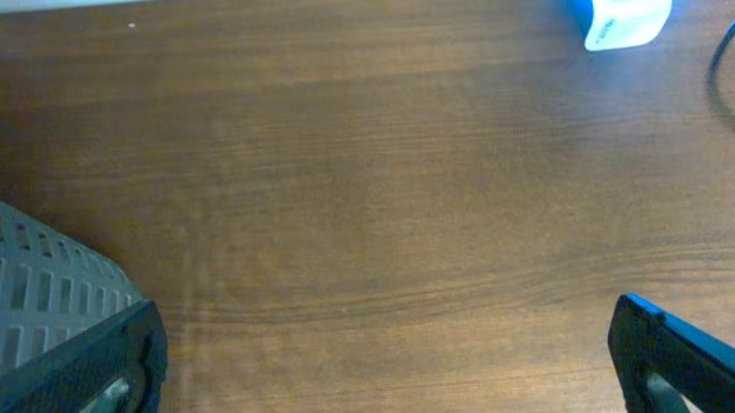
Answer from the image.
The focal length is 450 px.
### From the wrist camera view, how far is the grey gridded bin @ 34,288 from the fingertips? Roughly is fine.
The straight-line distance between the gripper tips and the grey gridded bin @ 34,288 is 303 millimetres.

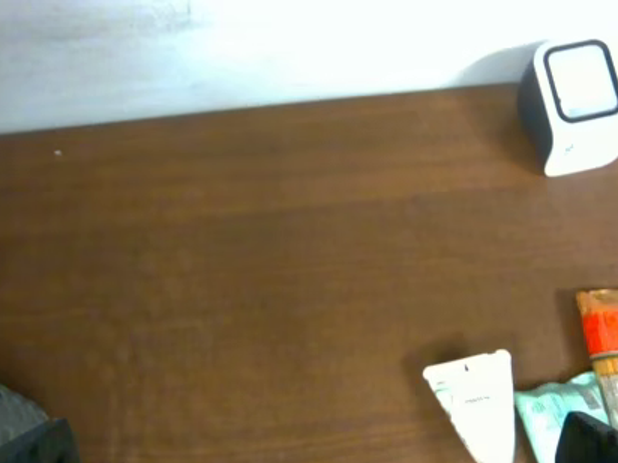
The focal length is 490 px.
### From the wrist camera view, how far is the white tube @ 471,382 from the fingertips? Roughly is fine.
The straight-line distance between the gripper tips and the white tube @ 471,382 is 372 millimetres.

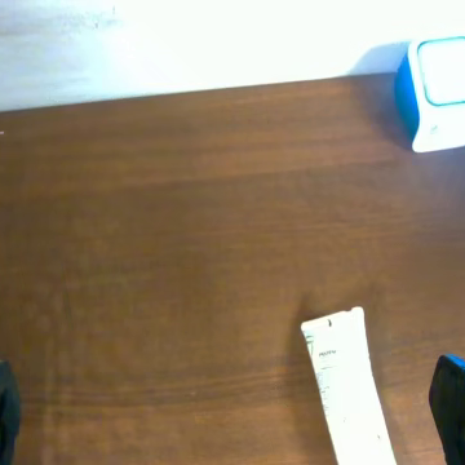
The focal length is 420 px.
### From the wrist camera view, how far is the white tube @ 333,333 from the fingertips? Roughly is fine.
The straight-line distance between the gripper tips and the white tube @ 333,333 is 373 millimetres.

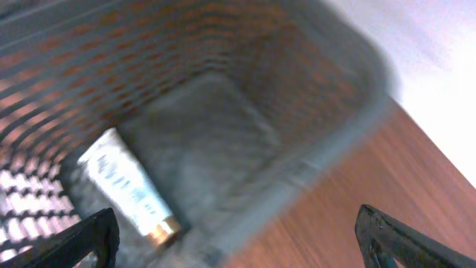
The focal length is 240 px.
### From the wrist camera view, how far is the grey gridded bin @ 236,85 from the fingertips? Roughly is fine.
The straight-line distance between the gripper tips and the grey gridded bin @ 236,85 is 413 millimetres.

